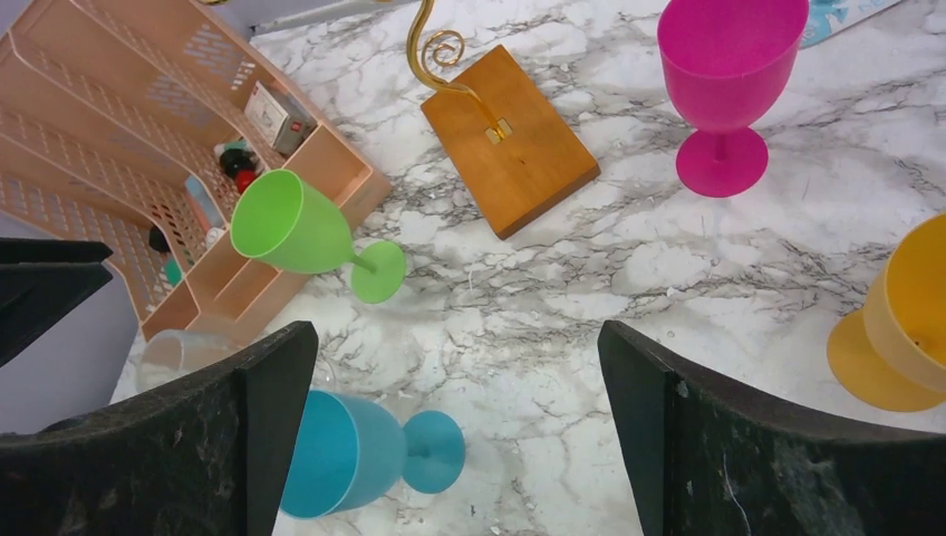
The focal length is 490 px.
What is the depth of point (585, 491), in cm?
39.4
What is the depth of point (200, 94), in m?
0.593
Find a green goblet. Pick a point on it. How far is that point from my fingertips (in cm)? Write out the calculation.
Where the fingertips would meet: at (458, 332), depth: about 14.9 cm
Green goblet: at (290, 231), depth: about 39.3 cm
Ahead = object depth - fingertip depth = 39.3 - 14.9 = 24.4 cm
Right of the fingertips: about -14.6 cm
Down from the fingertips: about -5.1 cm
Distance = sqrt(ahead^2 + right^2 + down^2) = sqrt(24.4^2 + (-14.6)^2 + (-5.1)^2) = 28.9 cm
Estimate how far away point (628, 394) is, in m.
0.122
